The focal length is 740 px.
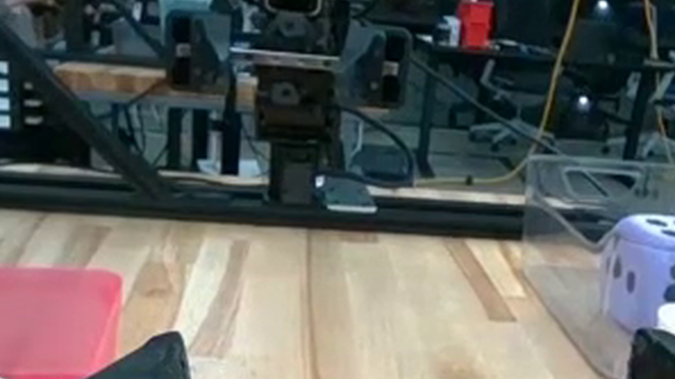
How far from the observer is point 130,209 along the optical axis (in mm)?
747

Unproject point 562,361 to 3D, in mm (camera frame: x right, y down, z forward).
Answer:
(162, 124, 520)

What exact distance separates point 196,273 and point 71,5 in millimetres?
1549

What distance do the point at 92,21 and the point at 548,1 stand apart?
10.355 ft

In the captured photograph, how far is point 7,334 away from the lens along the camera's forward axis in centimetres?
43.7

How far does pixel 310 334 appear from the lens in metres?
0.528

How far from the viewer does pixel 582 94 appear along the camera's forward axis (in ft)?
15.205

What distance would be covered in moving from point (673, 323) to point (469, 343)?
161mm

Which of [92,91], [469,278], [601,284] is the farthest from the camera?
[92,91]

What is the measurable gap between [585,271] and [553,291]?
0.055 metres

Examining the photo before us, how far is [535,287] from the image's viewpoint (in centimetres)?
64.5

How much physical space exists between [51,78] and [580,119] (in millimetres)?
4357

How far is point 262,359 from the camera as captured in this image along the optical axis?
1.604 ft

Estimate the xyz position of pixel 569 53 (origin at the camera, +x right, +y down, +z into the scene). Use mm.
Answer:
(1396, -814, 4510)

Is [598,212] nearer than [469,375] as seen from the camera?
No

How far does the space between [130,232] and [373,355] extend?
30.6 centimetres

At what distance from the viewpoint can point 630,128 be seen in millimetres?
4639

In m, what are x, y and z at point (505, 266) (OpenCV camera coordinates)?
(0.160, 0.074, 0.698)

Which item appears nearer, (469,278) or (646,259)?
(646,259)

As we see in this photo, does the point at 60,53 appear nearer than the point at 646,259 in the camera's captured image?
No

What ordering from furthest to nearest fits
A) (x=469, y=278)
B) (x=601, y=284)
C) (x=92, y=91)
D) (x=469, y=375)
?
(x=92, y=91)
(x=469, y=278)
(x=601, y=284)
(x=469, y=375)

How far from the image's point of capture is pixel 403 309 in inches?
22.88

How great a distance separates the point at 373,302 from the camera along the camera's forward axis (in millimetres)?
591
